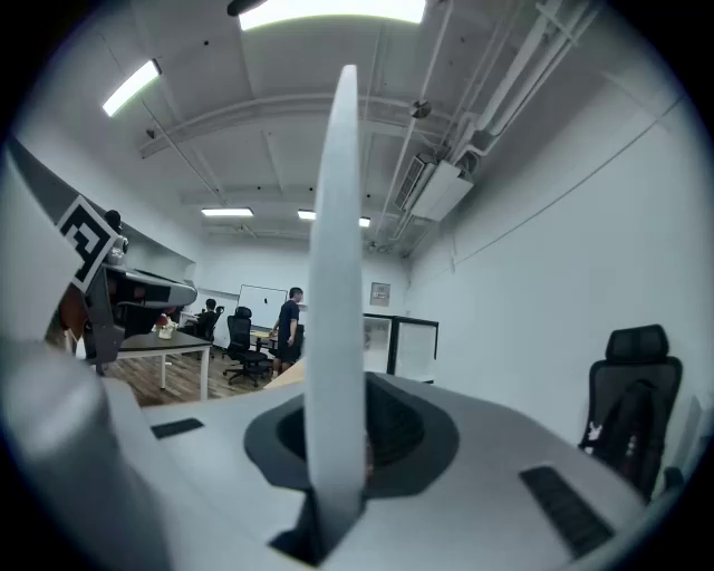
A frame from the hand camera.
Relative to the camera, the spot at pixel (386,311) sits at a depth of 154.4 inches.
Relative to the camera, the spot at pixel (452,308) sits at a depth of 87.3 inches.
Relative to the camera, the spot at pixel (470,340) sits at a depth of 68.3 inches.
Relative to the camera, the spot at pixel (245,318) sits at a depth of 102.4 inches.
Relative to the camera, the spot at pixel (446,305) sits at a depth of 92.8 inches.
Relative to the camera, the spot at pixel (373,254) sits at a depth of 165.3 inches.
